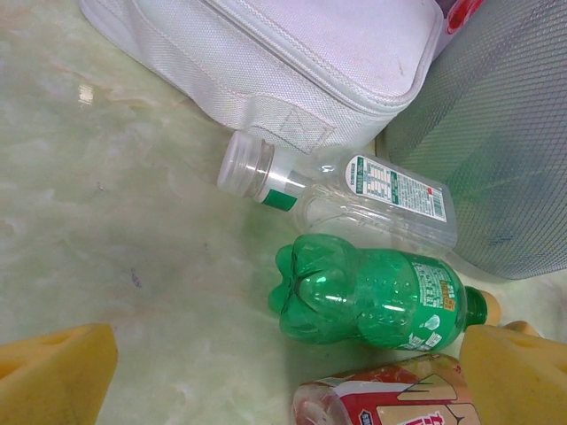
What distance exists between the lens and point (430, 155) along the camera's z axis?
268mm

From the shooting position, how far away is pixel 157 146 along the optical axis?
23.8 centimetres

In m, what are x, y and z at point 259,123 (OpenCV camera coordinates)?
(-0.017, -0.061, 0.240)

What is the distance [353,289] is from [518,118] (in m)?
0.147

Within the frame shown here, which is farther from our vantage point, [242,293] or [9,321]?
[242,293]

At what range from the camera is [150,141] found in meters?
0.237

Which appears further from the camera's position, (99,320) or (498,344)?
(99,320)

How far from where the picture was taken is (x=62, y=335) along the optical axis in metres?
0.080

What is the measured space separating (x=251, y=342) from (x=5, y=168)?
0.169 m

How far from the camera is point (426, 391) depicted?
0.172 metres

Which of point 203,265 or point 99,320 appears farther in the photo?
point 203,265

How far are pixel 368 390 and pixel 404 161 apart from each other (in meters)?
0.192

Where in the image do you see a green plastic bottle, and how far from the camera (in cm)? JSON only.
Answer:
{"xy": [372, 297], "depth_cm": 18.5}

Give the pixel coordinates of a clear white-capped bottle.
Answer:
(354, 189)

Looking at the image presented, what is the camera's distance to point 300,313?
0.182 metres

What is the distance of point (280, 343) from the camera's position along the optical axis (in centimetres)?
21.0

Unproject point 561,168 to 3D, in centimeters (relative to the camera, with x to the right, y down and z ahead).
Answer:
(16.5, -2.6, 20.5)

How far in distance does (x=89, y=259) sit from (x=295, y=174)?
0.126 m

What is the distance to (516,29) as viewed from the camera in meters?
0.207
